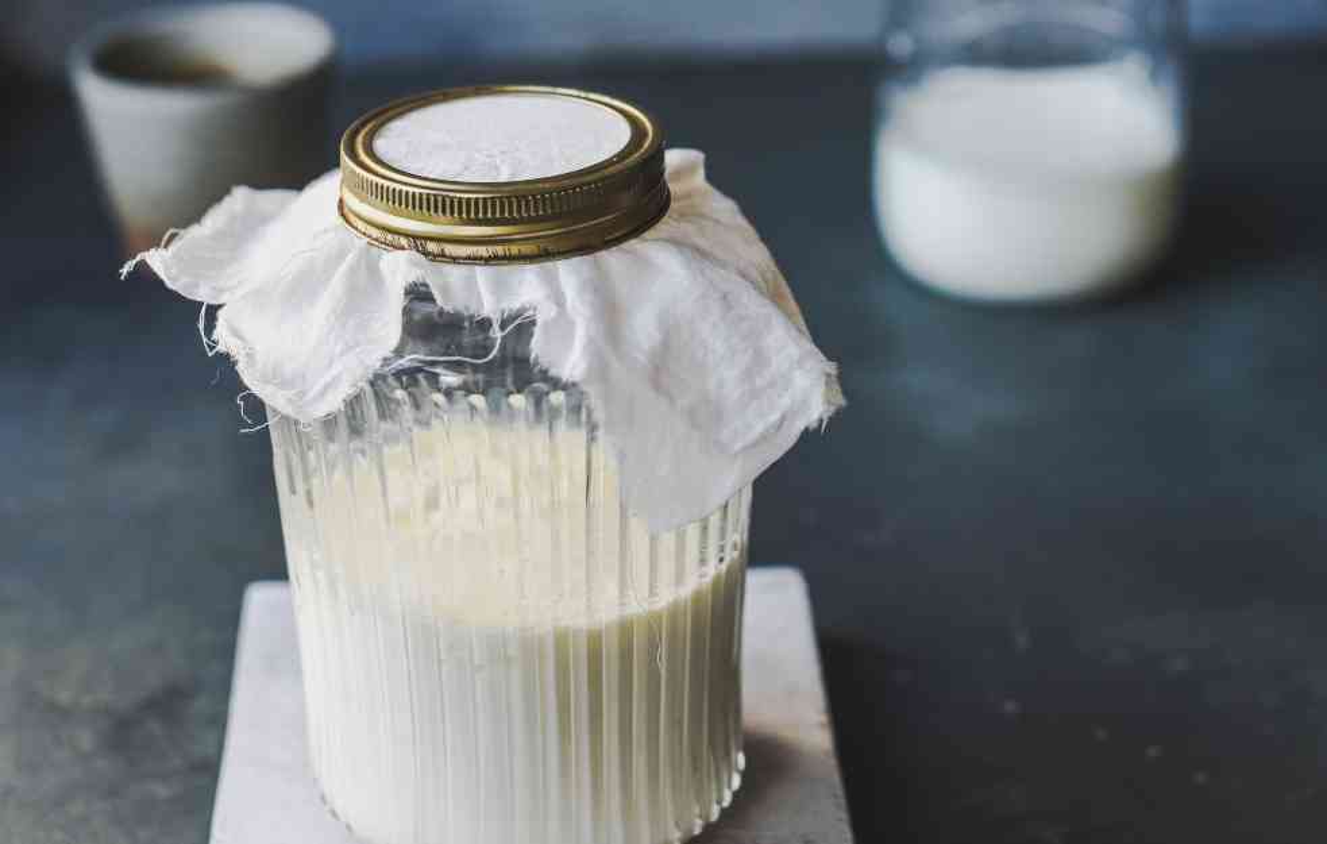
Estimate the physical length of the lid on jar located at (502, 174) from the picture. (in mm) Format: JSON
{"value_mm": 72}
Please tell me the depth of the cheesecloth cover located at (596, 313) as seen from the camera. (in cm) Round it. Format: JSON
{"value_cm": 56}
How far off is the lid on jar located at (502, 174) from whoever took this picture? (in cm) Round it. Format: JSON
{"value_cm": 58}
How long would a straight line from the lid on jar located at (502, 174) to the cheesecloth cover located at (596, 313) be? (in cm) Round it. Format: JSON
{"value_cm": 4}
